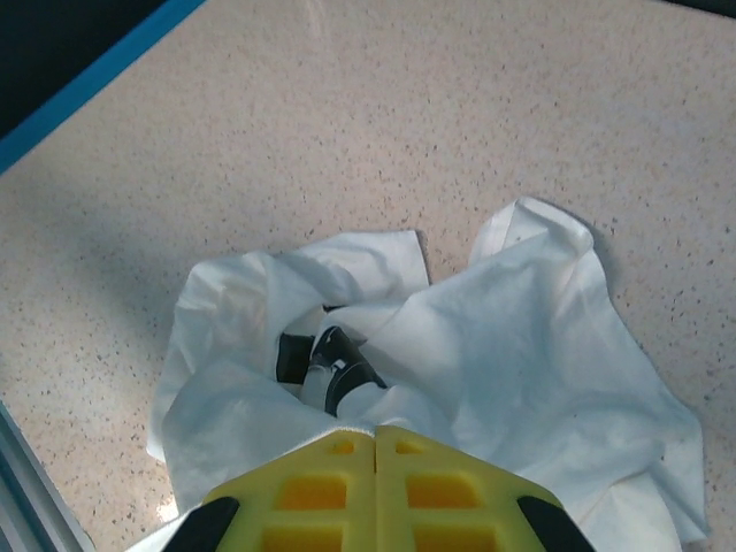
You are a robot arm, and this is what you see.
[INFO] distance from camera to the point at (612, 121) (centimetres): 39.8
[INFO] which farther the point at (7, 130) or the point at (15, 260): point at (7, 130)
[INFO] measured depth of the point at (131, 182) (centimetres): 49.0
